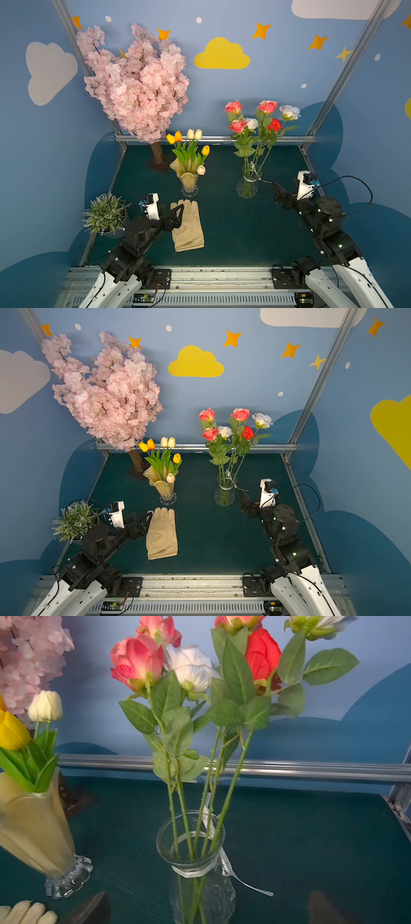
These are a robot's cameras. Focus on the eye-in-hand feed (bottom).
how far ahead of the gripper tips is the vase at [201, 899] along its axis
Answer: roughly 6.0 in
